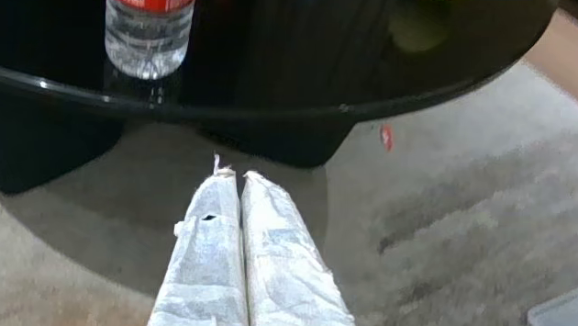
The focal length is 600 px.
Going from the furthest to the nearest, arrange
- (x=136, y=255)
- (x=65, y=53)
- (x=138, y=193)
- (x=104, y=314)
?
(x=138, y=193) > (x=136, y=255) > (x=104, y=314) > (x=65, y=53)

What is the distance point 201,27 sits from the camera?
525mm

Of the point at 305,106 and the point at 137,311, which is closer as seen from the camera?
the point at 305,106

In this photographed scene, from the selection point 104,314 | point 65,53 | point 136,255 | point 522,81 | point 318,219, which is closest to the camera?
point 65,53

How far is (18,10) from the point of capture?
0.480m

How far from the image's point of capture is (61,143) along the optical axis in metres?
0.848

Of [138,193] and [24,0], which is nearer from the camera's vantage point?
[24,0]

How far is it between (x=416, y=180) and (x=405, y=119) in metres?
0.164

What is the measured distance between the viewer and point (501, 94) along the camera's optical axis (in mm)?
1387

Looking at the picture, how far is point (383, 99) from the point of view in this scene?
51.3 cm

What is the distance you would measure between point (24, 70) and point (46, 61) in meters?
0.020

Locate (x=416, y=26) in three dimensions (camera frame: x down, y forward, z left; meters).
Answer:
(-0.129, 0.615, -0.118)

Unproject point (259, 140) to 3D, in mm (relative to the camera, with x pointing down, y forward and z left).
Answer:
(-36, 1020, 54)

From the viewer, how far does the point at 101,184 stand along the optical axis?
3.010 ft

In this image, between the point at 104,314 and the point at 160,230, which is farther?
the point at 160,230

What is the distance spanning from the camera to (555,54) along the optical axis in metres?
1.574

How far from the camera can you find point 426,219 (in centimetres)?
105.5

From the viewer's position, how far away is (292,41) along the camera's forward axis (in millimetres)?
543

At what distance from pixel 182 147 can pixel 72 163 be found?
19.9 cm

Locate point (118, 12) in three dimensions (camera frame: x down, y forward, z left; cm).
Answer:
(-10.6, 41.7, 12.1)

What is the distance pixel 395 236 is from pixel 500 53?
1.494 feet

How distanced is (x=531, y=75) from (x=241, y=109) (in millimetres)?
1174

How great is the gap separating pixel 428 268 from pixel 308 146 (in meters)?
0.274
